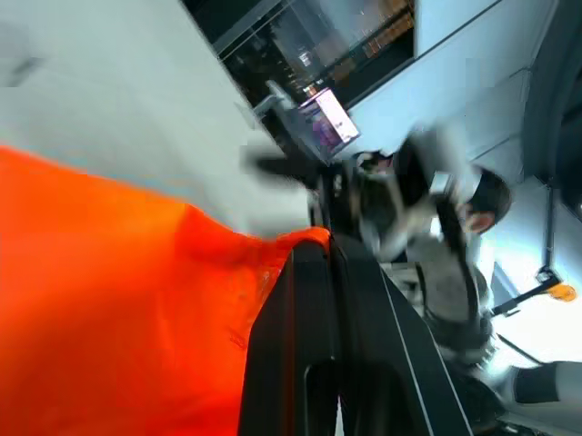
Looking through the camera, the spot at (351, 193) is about 23.5 centimeters away.
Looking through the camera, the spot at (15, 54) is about 21.7 centimeters away.
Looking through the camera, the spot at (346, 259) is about 7.7 centimeters away.
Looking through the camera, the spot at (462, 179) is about 20.8 centimeters away.
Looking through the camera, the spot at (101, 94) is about 27.8 centimeters away.
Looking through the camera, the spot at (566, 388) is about 29.7 centimeters away.
